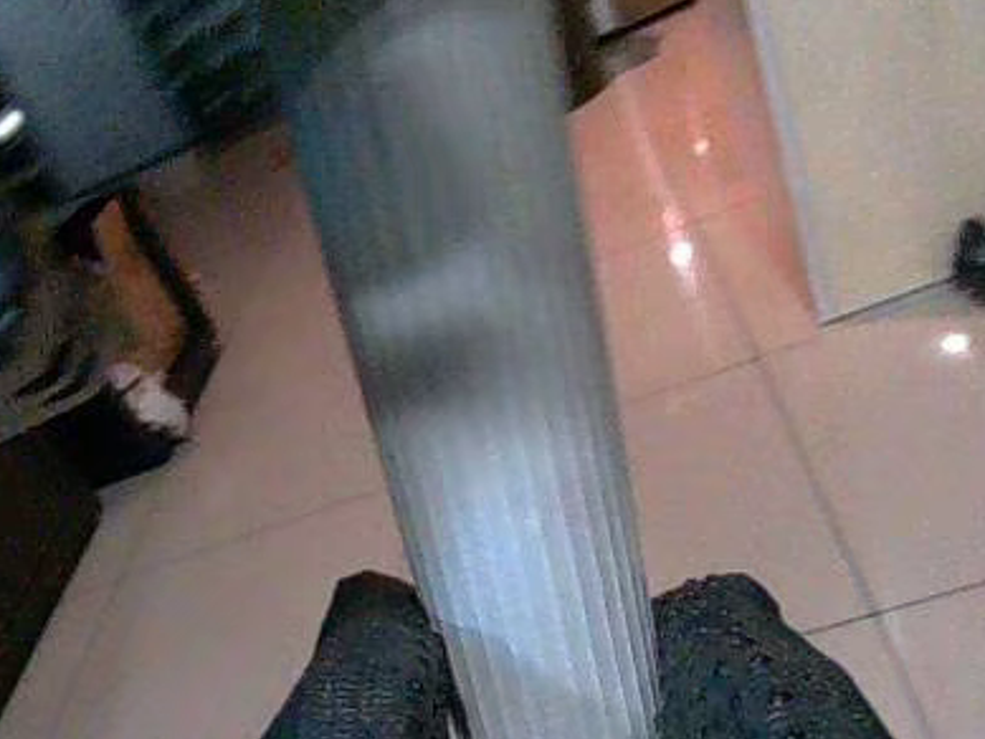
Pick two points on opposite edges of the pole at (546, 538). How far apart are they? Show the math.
Physical size ≈ 2.0 cm
Edge pixels: (407, 561), (635, 524)
Size in the image = √((635 - 407)² + (561 - 524)²) = 231 px
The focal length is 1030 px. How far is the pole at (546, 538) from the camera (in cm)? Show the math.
Distance from the camera = focal length · physical size / size in the image = 1030 · 2.0 / 231 = 8.9 cm
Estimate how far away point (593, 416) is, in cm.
8.2
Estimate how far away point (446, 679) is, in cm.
8.9
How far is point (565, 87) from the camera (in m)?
0.08
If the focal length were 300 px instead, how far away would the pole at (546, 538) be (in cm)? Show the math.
Distance from the camera = focal length · physical size / size in the image = 300 · 2.0 / 231 = 2.6 cm
